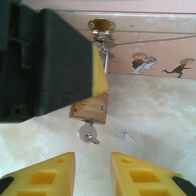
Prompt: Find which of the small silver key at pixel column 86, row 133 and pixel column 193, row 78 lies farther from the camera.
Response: pixel column 193, row 78

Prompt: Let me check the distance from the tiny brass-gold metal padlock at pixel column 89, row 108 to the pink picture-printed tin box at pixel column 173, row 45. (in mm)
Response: about 96 millimetres

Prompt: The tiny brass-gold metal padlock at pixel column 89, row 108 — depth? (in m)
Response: about 0.124 metres

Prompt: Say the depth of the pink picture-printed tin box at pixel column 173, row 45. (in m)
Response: about 0.146 metres

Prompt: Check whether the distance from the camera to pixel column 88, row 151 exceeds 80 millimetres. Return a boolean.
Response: true

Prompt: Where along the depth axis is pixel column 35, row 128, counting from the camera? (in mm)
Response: about 178 millimetres

